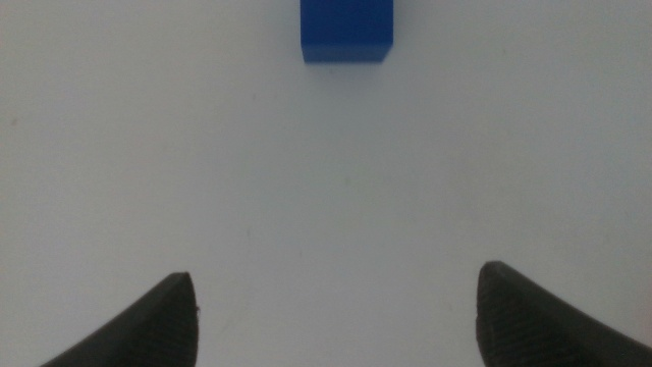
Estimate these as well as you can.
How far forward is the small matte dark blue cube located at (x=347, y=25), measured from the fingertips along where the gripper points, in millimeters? ~168 millimeters.
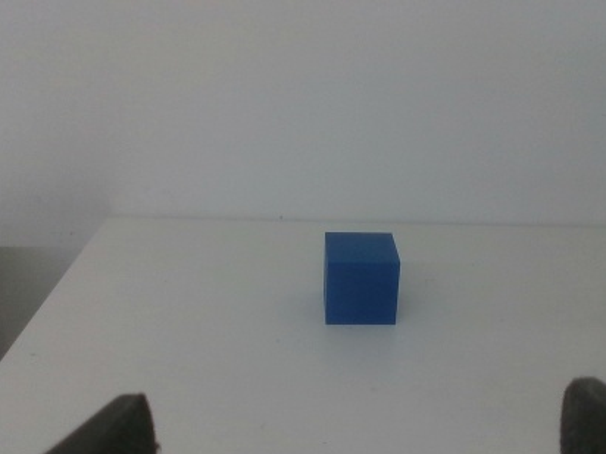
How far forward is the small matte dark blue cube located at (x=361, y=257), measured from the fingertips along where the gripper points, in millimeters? ~343 millimeters.
